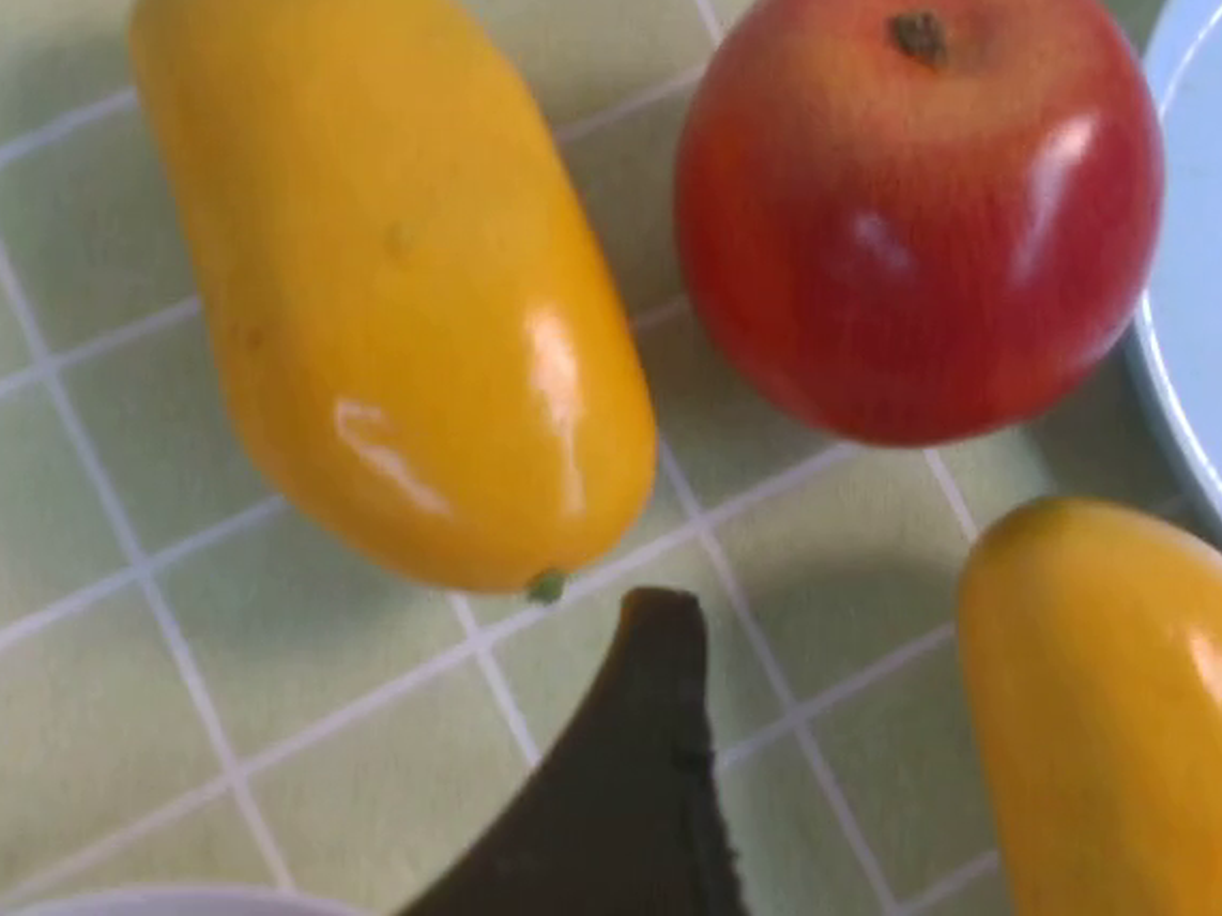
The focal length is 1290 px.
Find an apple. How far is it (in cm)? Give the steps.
Pixel: (917, 193)
Endpoints: (675, 187), (1163, 187)
Size in the image = 1163 − 675 = 488 px
True size ≈ 7.7 cm
Depth = focal length × true size / size in the image = 1290 × 7.7 / 488 = 20.4 cm
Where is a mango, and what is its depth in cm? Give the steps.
Pixel: (429, 364)
Endpoints: (205, 317), (577, 203)
Size in the image = √((577 − 205)² + (317 − 203)²) = 389 px
True size ≈ 6.3 cm
Depth = focal length × true size / size in the image = 1290 × 6.3 / 389 = 20.9 cm
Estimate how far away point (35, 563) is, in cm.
23.9
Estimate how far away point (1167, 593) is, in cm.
20.0
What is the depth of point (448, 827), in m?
0.238
